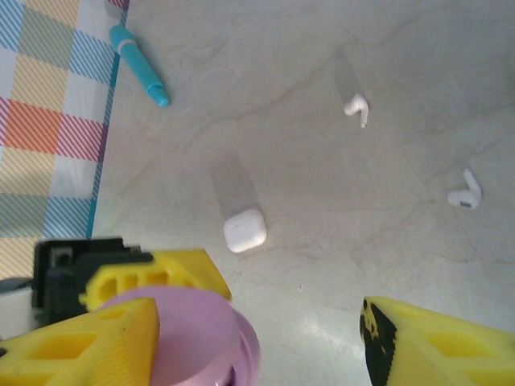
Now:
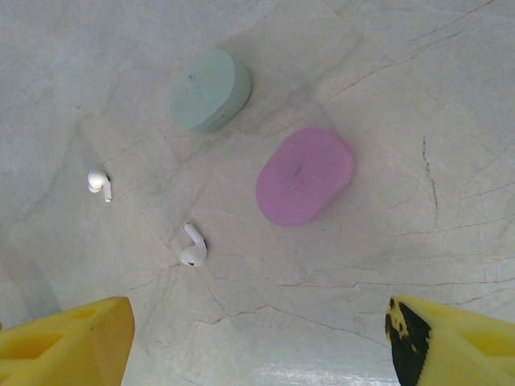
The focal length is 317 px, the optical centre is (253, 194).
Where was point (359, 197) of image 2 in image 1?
out of view
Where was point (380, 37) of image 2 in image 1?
out of view
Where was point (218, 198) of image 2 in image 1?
[514, 155]
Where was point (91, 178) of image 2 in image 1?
[355, 101]
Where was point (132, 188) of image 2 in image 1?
[395, 121]
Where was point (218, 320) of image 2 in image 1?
[465, 260]
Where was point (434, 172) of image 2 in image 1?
out of view
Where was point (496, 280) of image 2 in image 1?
out of view
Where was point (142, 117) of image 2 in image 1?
[436, 58]
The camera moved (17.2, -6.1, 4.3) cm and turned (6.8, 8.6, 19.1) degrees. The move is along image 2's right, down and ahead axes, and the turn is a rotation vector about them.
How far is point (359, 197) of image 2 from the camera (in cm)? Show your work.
Match in image 1: out of view, so can't triangulate
Depth ≈ 17.8 cm
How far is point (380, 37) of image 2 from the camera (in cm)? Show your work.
Match in image 1: out of view, so can't triangulate
Depth ≈ 17.2 cm
